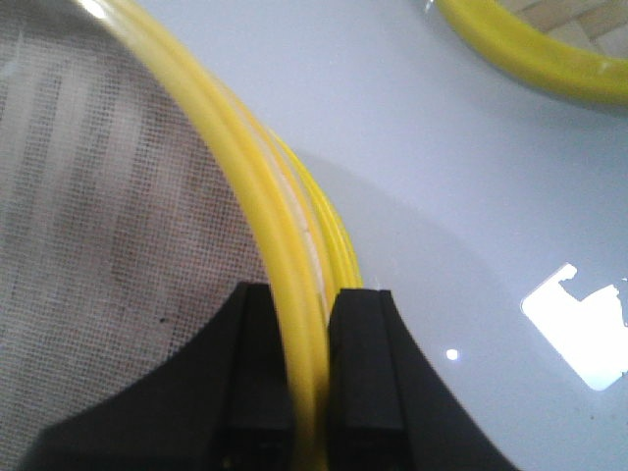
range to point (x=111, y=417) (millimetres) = 67
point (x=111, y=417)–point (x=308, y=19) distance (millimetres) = 224
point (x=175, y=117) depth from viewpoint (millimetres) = 144
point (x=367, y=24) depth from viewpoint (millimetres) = 245
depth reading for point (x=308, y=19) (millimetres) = 249
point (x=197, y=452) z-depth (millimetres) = 62
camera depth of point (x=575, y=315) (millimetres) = 218
